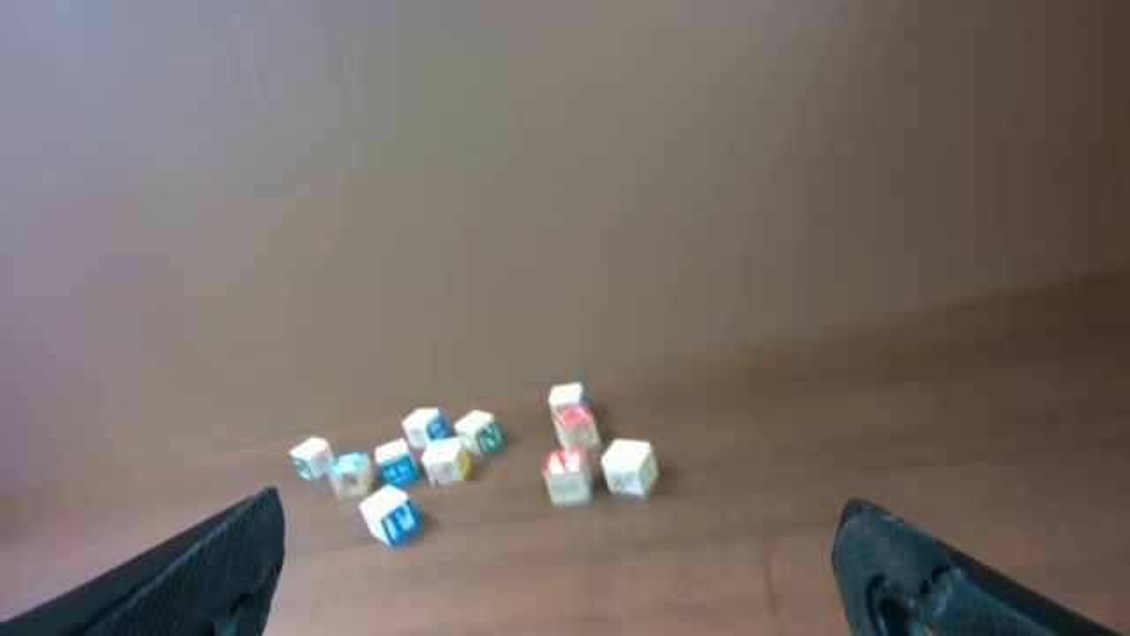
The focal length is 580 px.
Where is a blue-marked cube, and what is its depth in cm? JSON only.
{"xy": [391, 514], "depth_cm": 45.6}
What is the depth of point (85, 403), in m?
0.723
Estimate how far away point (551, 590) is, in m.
0.372
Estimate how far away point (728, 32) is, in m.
0.512
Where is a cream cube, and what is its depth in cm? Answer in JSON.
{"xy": [629, 467], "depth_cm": 43.2}
